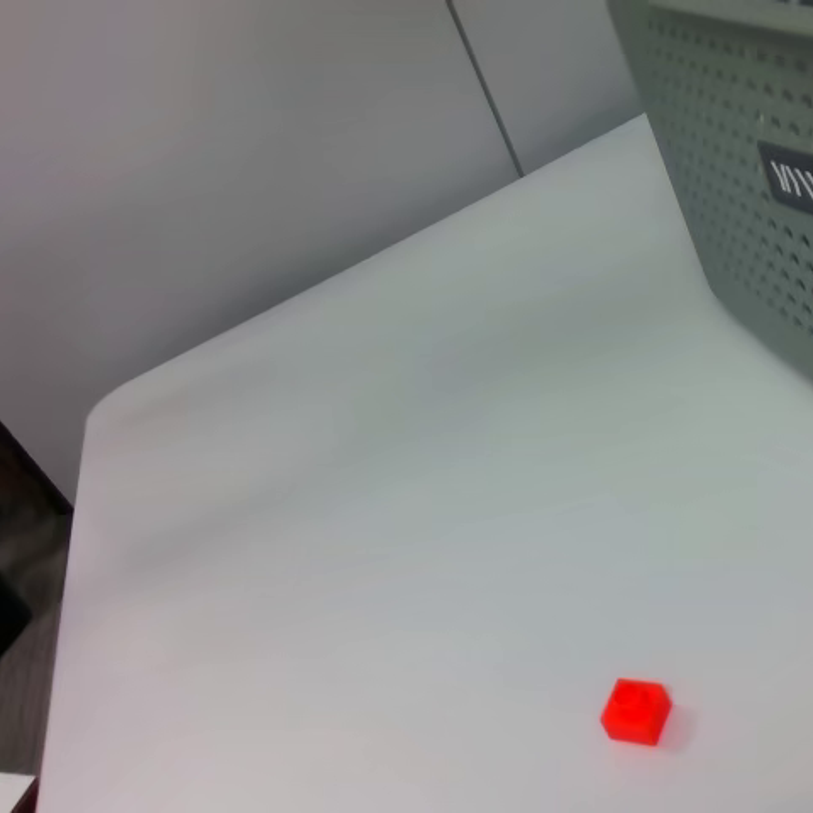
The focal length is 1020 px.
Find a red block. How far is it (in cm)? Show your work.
Position in the image: (636, 712)
Edge pixels: (603, 706), (670, 717)
Size in the image = sqrt((670 - 603)**2 + (717 - 706)**2) = 68 px
Actual size ~ 2.0 cm
Distance = focal length * actual size / size in the image = 1020 * 2.0 / 68 = 30.0 cm
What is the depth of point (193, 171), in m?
0.65
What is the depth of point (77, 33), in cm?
59.1
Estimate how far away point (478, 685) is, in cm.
34.4
